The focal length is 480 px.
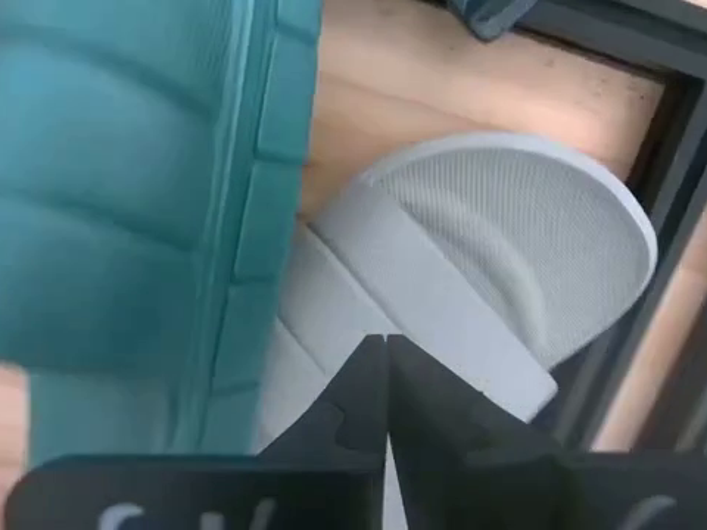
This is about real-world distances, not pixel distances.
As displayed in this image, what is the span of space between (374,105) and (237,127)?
9.2 cm

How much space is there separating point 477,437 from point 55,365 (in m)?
0.066

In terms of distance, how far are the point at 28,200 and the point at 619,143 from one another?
19.0 cm

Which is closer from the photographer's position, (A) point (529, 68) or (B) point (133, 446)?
(B) point (133, 446)

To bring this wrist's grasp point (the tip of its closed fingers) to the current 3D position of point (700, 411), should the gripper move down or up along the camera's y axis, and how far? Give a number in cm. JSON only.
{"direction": "down", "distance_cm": 4.1}

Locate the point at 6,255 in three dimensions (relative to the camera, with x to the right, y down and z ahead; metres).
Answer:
(-0.052, -0.001, 0.069)

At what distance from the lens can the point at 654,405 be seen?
0.207m

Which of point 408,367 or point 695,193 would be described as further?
point 695,193

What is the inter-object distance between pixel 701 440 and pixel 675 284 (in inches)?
2.64

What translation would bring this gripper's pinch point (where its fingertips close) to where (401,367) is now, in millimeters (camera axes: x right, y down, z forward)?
(0, 0, -22)

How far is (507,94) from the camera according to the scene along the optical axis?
6.85 inches

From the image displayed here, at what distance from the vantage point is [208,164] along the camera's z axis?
8.7 centimetres

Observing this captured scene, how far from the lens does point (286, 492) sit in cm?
3.4

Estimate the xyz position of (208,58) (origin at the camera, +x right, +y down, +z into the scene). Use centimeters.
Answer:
(-2.5, -3.6, 8.2)

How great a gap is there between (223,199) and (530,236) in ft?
0.381

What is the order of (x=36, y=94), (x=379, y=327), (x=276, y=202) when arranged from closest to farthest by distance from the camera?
(x=36, y=94) < (x=276, y=202) < (x=379, y=327)

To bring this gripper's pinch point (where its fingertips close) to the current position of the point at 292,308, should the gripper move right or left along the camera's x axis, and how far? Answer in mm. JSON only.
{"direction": "left", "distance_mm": 27}

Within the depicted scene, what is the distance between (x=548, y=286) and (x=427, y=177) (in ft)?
0.205

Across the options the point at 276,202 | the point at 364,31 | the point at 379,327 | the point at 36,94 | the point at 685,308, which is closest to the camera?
the point at 36,94

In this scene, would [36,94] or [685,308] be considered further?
[685,308]

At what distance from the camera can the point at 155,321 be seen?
88mm

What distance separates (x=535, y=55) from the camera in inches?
6.74

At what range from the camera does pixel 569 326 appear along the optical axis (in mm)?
179

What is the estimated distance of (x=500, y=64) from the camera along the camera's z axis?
17.1 cm

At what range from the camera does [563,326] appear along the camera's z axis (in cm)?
17.9

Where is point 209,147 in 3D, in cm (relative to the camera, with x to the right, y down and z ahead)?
(-2.6, -2.1, 8.7)

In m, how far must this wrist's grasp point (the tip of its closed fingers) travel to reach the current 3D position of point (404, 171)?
0.067
